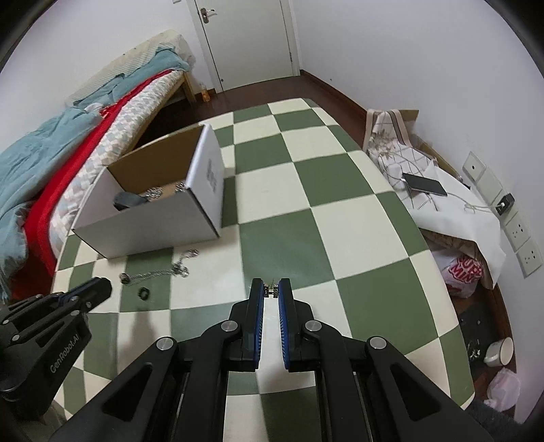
Between point (x=405, y=192) and point (x=287, y=84), the one lying at greater depth is point (x=287, y=84).
From where the picture was taken, point (x=262, y=405) is about 12 cm away.
Point (x=445, y=176) appears at a camera distance of 51 cm.
Point (x=151, y=111) has a depth from the camera of 81 cm.
